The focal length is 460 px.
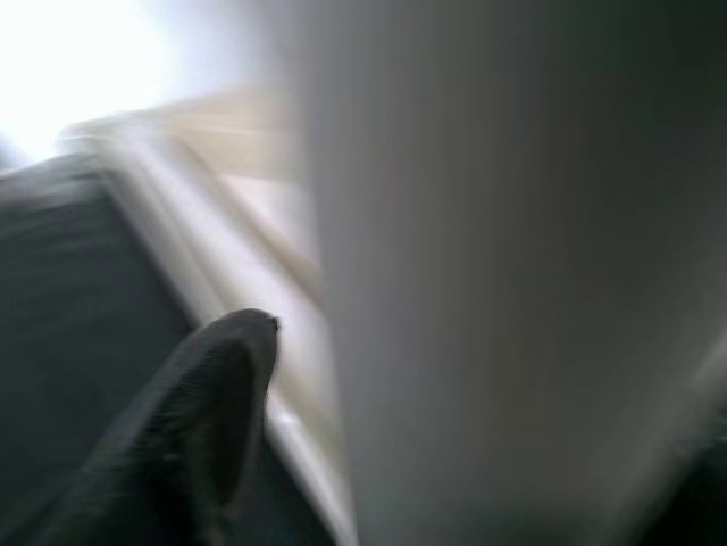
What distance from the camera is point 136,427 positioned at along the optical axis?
63 millimetres

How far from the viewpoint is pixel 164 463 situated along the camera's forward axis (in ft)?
0.203

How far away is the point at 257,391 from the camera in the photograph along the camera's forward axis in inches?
3.27

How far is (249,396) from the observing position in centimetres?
8.1

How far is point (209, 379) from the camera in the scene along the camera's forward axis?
0.073m

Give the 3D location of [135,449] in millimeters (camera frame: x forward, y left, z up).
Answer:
(61, 30, -24)

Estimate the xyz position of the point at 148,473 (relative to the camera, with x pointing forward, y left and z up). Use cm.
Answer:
(6.0, 2.8, -2.7)

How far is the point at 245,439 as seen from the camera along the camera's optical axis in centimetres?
7.7

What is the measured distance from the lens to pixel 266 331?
9.0 cm

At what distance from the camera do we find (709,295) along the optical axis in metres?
0.137

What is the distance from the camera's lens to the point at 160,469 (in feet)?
0.201
